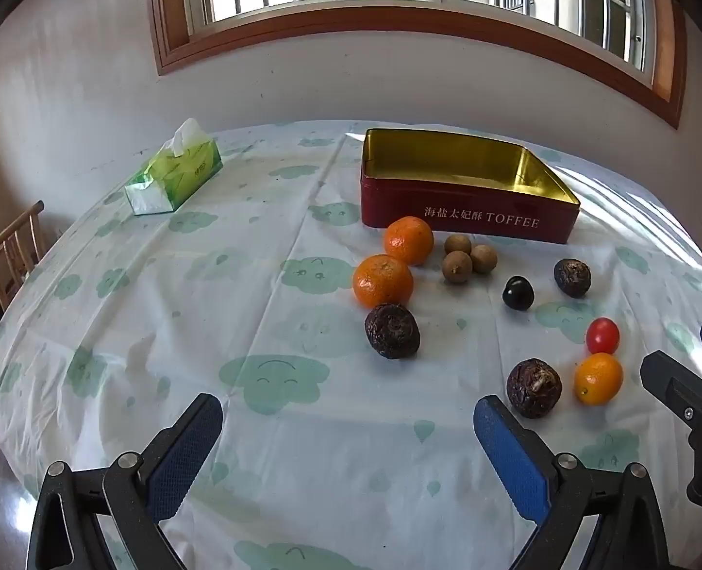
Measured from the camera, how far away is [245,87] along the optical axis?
637 mm

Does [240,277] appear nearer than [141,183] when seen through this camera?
Yes

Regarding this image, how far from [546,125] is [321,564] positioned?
88.1 cm

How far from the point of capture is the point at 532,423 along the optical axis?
5.65 inches

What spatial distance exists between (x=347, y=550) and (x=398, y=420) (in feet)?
0.260

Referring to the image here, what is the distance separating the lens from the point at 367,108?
648 millimetres

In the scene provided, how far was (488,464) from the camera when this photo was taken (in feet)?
0.424

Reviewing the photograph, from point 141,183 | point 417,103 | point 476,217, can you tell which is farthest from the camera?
point 417,103

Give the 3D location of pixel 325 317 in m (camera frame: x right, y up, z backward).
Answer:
(-0.018, -0.023, -0.209)

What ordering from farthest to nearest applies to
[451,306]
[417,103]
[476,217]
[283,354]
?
[417,103] > [476,217] > [451,306] > [283,354]

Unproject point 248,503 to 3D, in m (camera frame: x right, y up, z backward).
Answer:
(-0.055, -0.114, -0.120)

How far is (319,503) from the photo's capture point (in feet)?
0.400

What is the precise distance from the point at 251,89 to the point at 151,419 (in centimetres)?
79.6

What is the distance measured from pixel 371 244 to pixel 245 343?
137mm

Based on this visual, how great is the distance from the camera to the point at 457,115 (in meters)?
0.614

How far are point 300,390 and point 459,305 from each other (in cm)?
12.9

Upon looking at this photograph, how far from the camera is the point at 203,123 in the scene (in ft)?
2.359

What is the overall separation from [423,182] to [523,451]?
0.756 feet

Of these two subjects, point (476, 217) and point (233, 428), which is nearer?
point (233, 428)

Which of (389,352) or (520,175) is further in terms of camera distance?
(520,175)

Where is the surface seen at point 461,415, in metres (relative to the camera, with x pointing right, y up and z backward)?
(0.065, -0.075, -0.153)

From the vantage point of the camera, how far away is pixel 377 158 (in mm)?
390

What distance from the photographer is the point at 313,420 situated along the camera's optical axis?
0.156 meters
